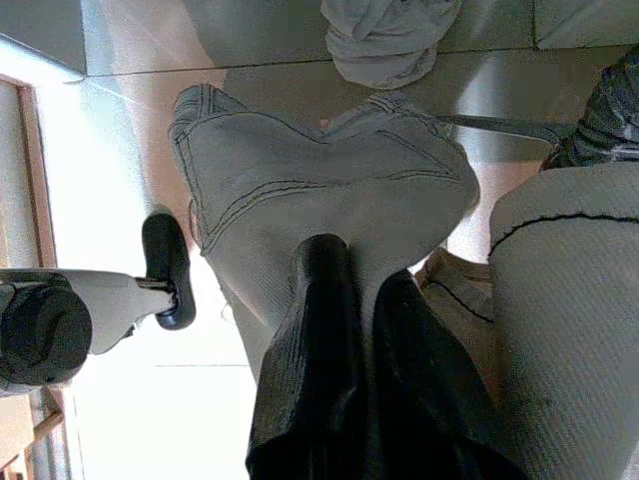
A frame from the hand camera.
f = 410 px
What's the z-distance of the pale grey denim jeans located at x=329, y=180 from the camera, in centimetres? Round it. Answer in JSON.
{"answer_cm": 15}
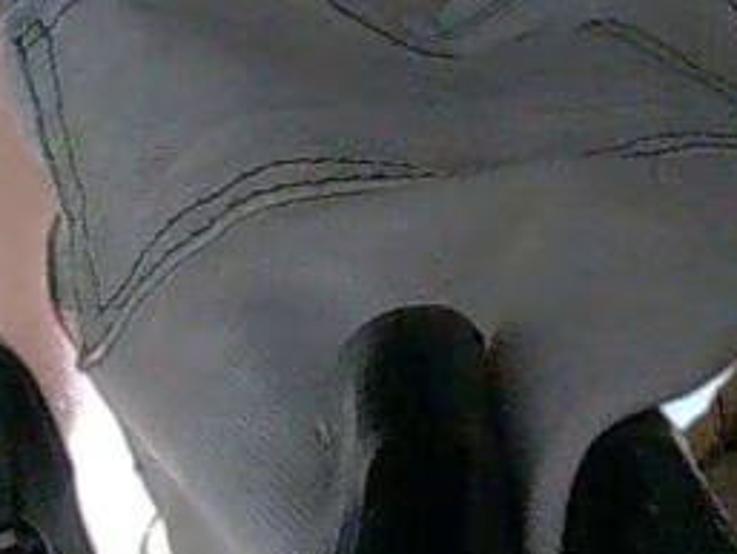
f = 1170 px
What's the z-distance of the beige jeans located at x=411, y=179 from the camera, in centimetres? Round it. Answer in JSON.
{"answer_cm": 14}
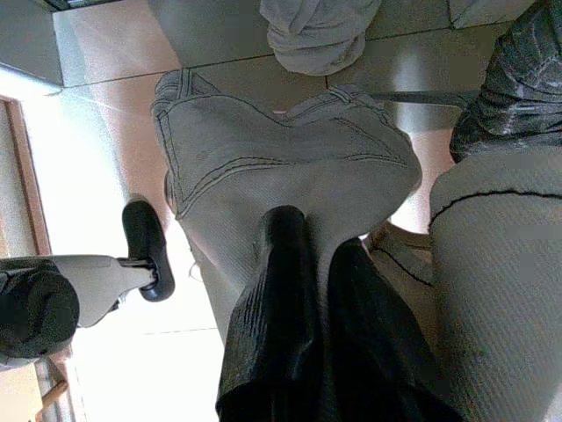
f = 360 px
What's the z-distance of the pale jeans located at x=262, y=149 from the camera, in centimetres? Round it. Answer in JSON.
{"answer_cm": 15}
